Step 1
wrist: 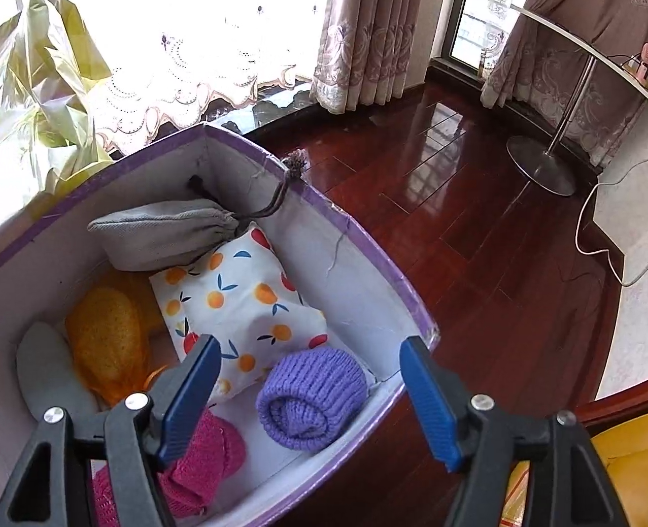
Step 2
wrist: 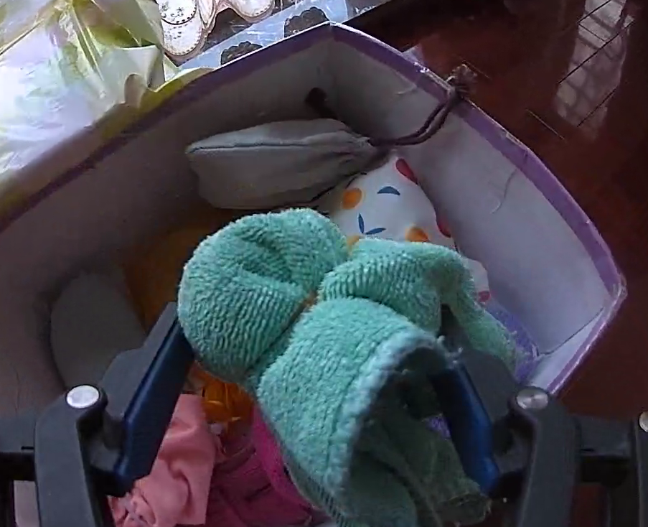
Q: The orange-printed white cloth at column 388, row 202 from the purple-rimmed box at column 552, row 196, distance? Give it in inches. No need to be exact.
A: 4 in
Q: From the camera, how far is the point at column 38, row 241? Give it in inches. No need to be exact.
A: 10 in
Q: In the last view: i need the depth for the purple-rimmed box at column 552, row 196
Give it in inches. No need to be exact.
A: 8 in
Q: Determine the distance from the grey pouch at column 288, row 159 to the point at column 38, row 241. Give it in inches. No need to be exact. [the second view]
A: 7 in
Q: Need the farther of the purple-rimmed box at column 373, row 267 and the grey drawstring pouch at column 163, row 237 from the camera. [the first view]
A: the grey drawstring pouch
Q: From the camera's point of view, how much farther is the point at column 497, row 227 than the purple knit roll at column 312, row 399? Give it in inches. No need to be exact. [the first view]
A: 32 in
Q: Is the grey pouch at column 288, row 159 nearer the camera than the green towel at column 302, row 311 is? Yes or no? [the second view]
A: no
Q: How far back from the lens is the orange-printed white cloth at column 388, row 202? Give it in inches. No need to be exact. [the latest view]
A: 10 in
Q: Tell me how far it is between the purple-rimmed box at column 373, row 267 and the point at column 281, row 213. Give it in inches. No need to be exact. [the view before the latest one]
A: 3 in
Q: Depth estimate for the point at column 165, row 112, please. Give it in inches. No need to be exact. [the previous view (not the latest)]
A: 32 in
